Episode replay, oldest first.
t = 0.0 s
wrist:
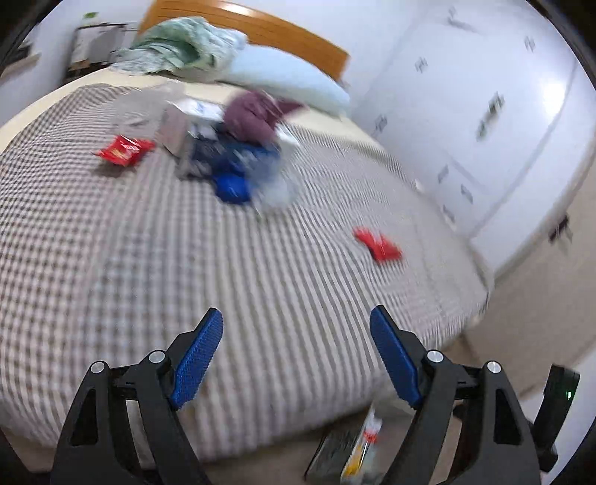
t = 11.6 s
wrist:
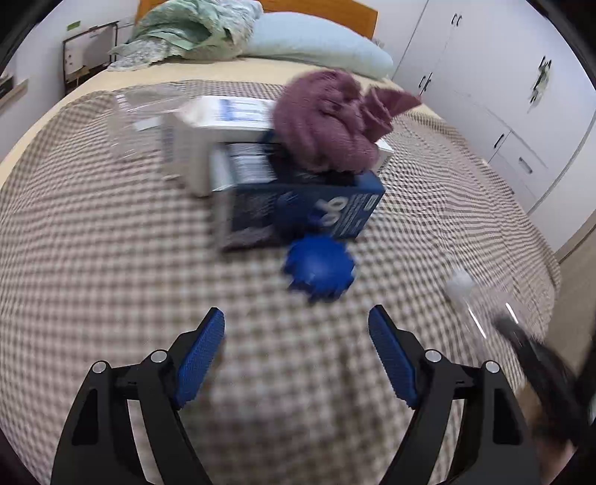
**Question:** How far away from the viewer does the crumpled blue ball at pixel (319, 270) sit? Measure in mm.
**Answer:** 152 millimetres

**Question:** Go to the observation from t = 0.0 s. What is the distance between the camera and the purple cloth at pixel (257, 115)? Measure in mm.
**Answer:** 224 millimetres

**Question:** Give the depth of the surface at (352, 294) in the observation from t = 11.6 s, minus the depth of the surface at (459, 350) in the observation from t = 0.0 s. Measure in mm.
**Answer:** -870 millimetres

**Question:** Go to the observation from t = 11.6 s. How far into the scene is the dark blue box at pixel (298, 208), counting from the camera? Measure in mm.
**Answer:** 150 millimetres

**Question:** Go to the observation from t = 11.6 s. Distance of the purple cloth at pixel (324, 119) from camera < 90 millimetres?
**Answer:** Nope

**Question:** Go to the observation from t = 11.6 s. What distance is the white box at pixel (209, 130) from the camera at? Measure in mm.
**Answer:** 132 millimetres

